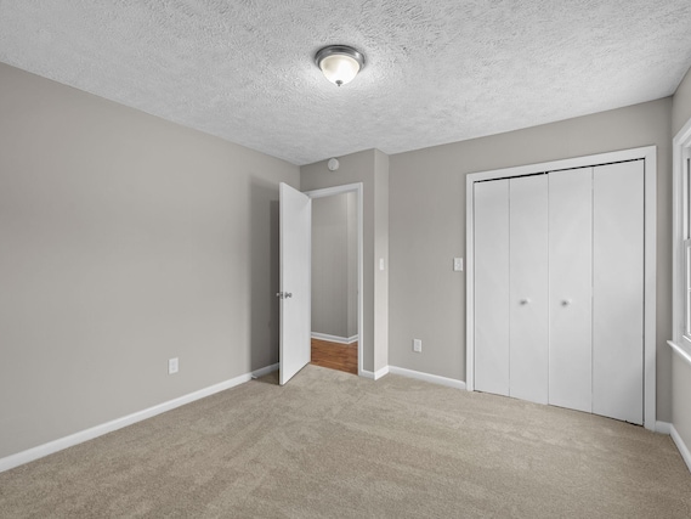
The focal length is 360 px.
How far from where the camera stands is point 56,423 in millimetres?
2318

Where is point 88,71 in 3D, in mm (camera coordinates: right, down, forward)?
(-1595, -1166, 2202)

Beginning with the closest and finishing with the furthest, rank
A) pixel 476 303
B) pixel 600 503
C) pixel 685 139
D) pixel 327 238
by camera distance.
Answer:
pixel 600 503 → pixel 685 139 → pixel 476 303 → pixel 327 238

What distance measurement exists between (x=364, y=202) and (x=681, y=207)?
97.8 inches

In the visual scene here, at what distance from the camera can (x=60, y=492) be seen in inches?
75.6

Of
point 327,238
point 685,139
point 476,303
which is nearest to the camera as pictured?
point 685,139

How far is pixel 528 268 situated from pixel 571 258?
0.33 meters

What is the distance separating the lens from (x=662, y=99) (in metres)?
2.66

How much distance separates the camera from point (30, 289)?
7.24ft

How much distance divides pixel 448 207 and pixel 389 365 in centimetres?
181

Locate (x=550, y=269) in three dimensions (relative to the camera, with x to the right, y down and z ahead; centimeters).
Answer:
(174, 8, 309)

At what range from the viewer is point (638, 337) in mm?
2748

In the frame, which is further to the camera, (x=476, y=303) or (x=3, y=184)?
(x=476, y=303)

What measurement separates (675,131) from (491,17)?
177cm

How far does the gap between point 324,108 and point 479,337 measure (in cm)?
246

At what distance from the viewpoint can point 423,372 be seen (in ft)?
12.3

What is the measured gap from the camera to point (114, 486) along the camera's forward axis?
198 centimetres

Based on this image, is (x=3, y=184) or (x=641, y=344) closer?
(x=3, y=184)

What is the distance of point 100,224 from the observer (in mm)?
2541

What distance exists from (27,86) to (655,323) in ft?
14.8

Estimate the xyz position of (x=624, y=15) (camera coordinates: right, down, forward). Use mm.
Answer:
(1330, -1164, 1744)

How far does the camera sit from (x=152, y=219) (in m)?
2.87

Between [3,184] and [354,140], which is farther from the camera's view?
[354,140]
